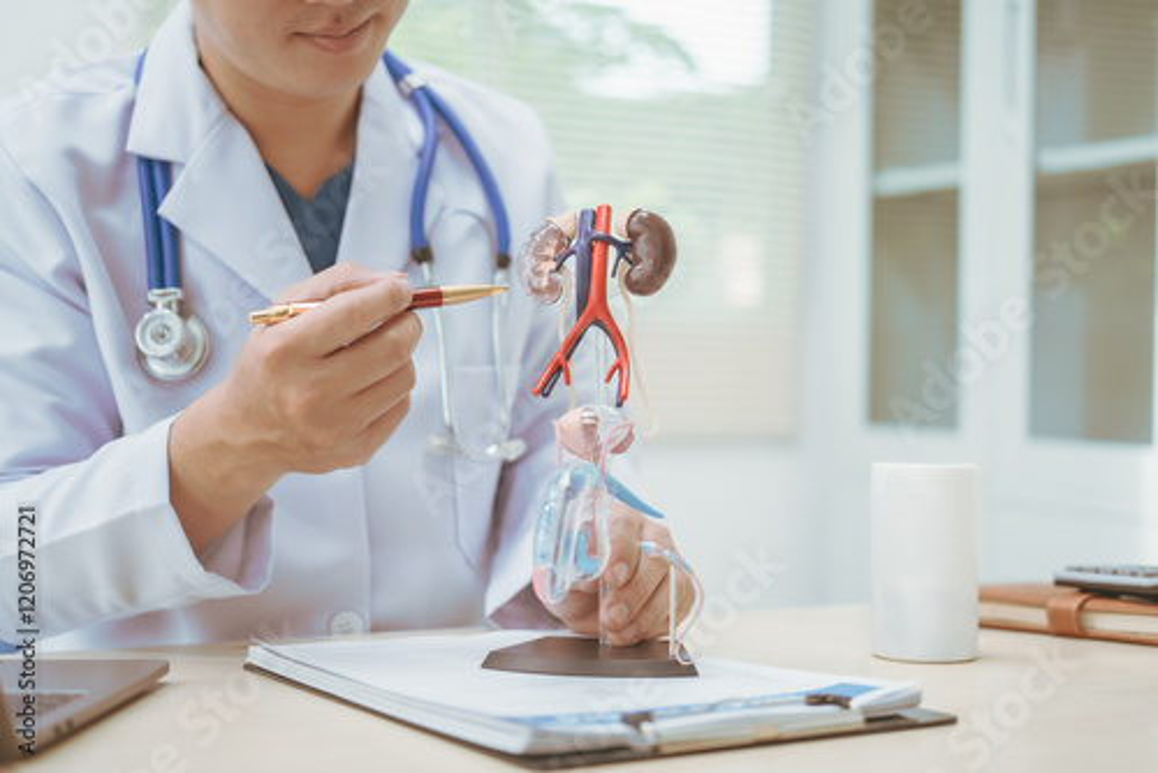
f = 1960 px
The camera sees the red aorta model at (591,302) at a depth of 0.980m.
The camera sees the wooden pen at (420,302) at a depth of 0.981m.
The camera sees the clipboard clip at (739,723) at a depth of 0.858m.
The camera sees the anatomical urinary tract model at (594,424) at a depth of 0.980m.
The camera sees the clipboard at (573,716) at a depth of 0.850m.
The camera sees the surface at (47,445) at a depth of 1.141m.
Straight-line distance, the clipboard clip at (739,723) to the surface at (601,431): 0.185m.
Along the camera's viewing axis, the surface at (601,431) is 0.981m out.
